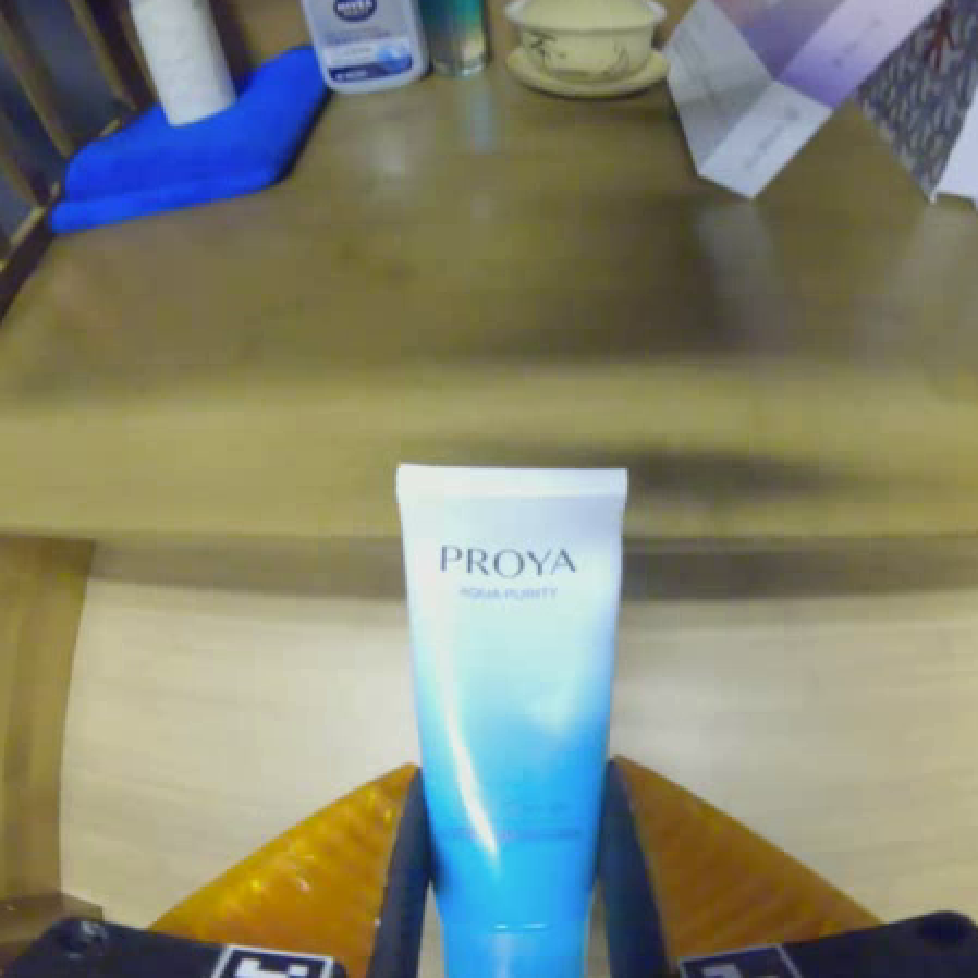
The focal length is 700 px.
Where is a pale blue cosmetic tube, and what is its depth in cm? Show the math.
Location: (510, 532)
Edges: (419, 730), (607, 736)
Span in the image = √((607 - 419)² + (736 - 730)²) = 188 px
Real span ≈ 3.2 cm
Depth = focal length × real span / span in the image = 700 × 3.2 / 188 = 11.9 cm
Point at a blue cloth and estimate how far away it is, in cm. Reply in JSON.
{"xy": [162, 166], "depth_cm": 27.7}
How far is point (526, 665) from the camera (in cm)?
11.2
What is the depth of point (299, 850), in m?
0.096
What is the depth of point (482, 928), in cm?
10.8
